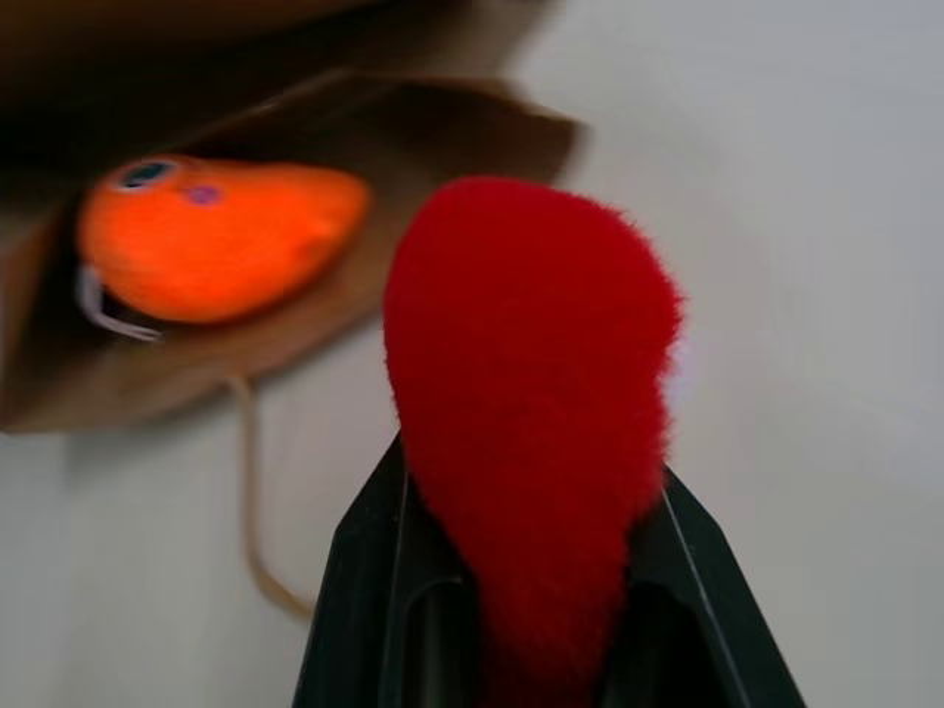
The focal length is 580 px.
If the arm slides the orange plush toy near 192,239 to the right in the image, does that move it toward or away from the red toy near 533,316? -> toward
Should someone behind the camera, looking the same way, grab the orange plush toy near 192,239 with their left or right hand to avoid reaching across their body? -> left
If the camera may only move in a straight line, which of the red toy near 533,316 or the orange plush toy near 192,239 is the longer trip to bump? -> the orange plush toy
